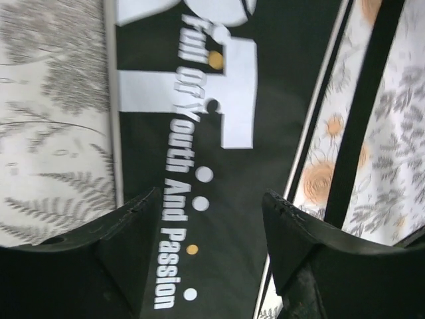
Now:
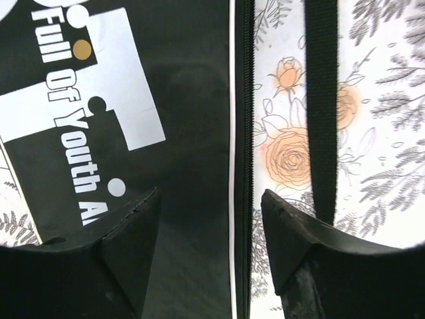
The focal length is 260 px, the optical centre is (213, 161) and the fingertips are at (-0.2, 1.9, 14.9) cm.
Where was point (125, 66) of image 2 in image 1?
[244, 85]
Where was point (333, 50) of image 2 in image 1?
[366, 118]
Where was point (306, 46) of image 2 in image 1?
[350, 111]
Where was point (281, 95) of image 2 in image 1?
[327, 138]
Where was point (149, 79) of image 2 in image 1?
[256, 100]
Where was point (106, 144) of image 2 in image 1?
[207, 138]
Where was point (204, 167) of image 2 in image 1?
[270, 174]
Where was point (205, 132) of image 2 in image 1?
[278, 150]
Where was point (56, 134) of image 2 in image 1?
[169, 118]
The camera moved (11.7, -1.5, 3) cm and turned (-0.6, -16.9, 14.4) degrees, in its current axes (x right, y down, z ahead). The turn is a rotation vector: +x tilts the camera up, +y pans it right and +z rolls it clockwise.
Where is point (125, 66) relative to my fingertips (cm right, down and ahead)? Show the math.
Same point in image 1: (244, 85)
Lens distortion: small
With the camera's turn undone = (244, 85) rotated by (0.6, 16.9, -14.4) degrees = (304, 61)
Disparity in x = 304 - 125 = 179 px
Pixels from centre = 304 - 213 = 91 px
Depth = (focal length * move right - pixels from centre * move ahead) / disparity = (260 * 11.7 - 91 * 3) / 179 = (3042 - 273) / 179 = 2769 / 179 = 15.5 cm
Right of the camera = (x - centre x) * depth / focal length = (125 - 213) * 15.5 / 260 = -5.2 cm
Down from the camera = (y - centre y) * depth / focal length = (66 - 161) * 15.5 / 260 = -5.7 cm
Offset = (right, down, depth) - fingertips = (-5.2, -5.7, 15.5) - (-0.2, 1.9, 14.9) = (-5.0, -7.6, 0.6) cm
Between the fingers? no
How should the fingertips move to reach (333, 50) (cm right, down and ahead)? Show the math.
Same point in image 1: (366, 118)
Lens distortion: small
With the camera's turn undone = (366, 118) rotated by (0.6, 16.9, -14.4) degrees = (473, 46)
Disparity in x = 473 - 333 = 140 px
Pixels from centre = 473 - 213 = 260 px
Depth = (focal length * move right - pixels from centre * move ahead) / disparity = (260 * 11.7 - 260 * 3) / 140 = (3042 - 780) / 140 = 2262 / 140 = 16.2 cm
Right of the camera = (x - centre x) * depth / focal length = (333 - 213) * 16.2 / 260 = 7.5 cm
Down from the camera = (y - centre y) * depth / focal length = (50 - 161) * 16.2 / 260 = -6.9 cm
Offset = (right, down, depth) - fingertips = (7.5, -6.9, 16.2) - (-0.2, 1.9, 14.9) = (7.7, -8.8, 1.3) cm
Between the fingers? no
